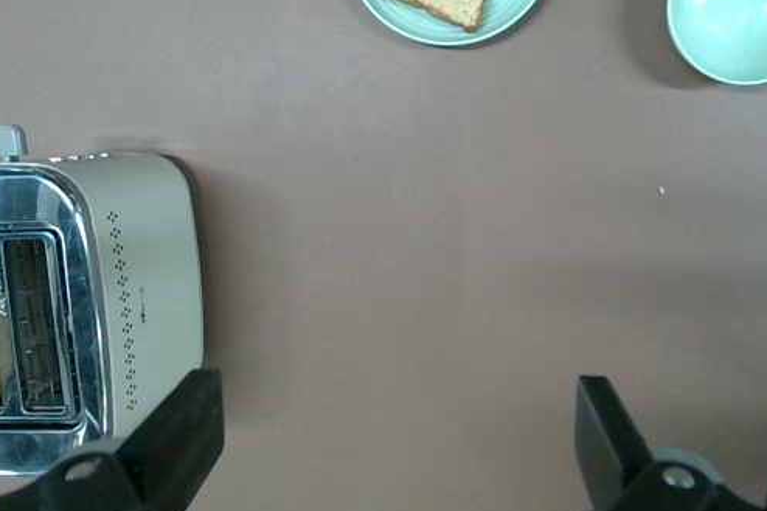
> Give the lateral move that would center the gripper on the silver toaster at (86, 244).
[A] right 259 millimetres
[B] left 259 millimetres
B
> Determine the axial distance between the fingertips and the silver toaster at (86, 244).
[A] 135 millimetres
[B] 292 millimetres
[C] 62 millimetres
B
